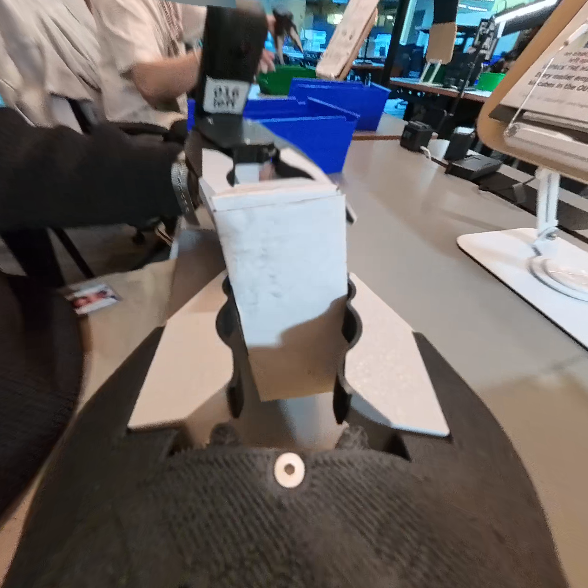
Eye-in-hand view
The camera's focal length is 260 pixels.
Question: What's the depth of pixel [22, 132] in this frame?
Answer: 27.0 cm

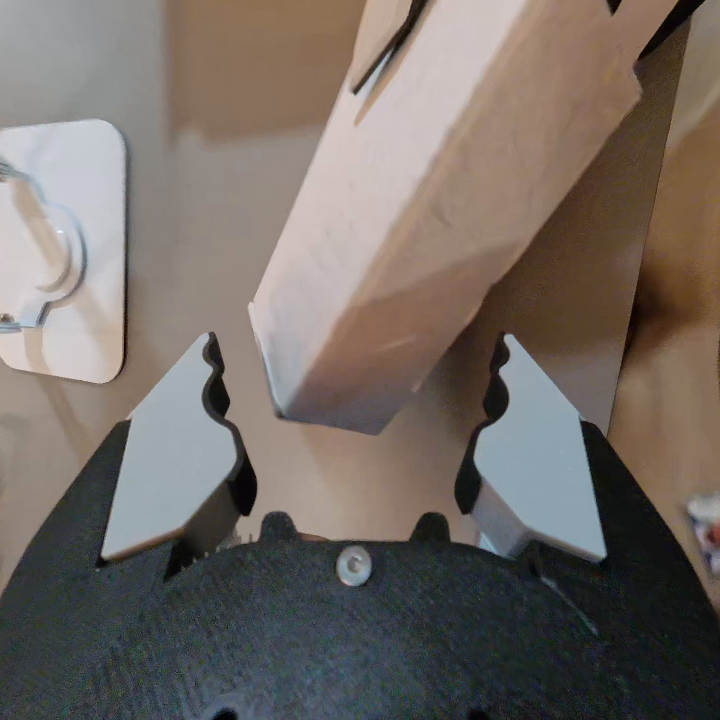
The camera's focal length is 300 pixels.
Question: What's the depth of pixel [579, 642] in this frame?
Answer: 4.2 cm

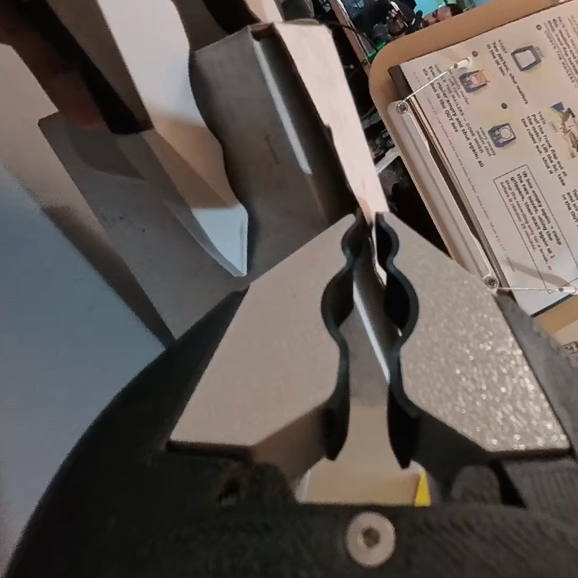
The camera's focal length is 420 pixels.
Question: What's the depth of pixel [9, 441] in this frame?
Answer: 16.4 cm

